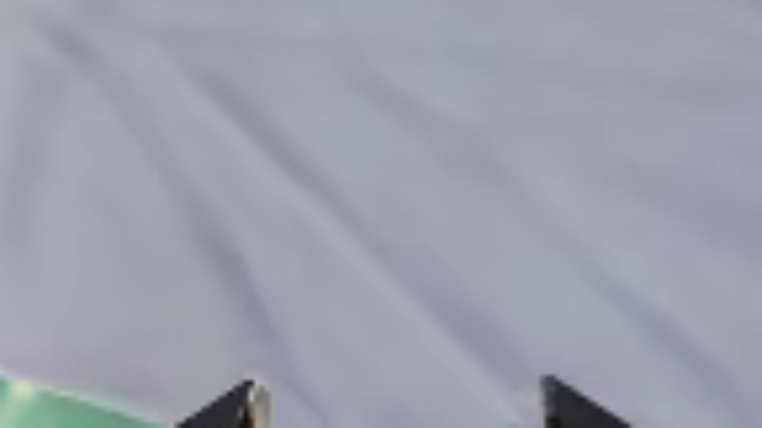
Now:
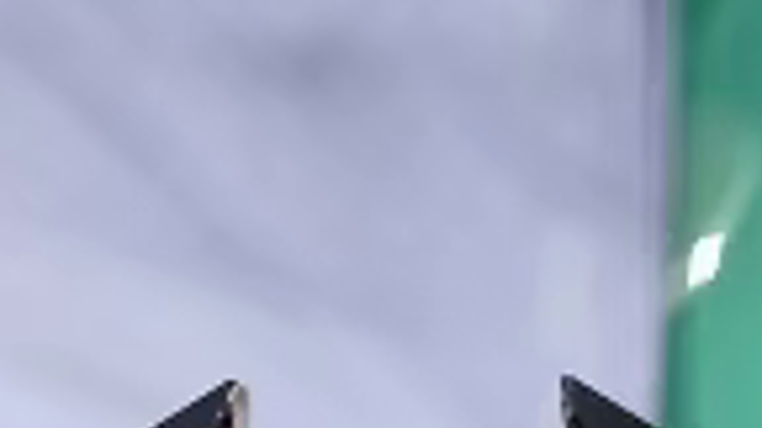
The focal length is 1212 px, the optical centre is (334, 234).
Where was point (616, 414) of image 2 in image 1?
on the gripper
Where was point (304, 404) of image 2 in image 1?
[658, 68]
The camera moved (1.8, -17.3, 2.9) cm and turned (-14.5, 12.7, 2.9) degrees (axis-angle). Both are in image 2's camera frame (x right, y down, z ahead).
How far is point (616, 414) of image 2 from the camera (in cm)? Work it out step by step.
Match in image 1: it moves with the camera, so can't triangulate
Estimated depth ≈ 15.6 cm
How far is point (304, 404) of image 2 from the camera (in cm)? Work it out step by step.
Match in image 1: (658, 68)
Lens distortion: small
Without the rotation = (658, 68) rotated by (14.5, -12.7, -2.9) degrees = (376, -263)
Shift in y = -263 - 404 = -667 px
Pixels from centre = -263 - 234 = -497 px
Depth = (focal length × move down - pixels from centre × move ahead) / shift = (1212 × (-17.3) - (-497) × 2.9) / (-667) = (-20967.6 - (-1441.3)) / (-667) = -19526.3 / (-667) = 29.3 cm
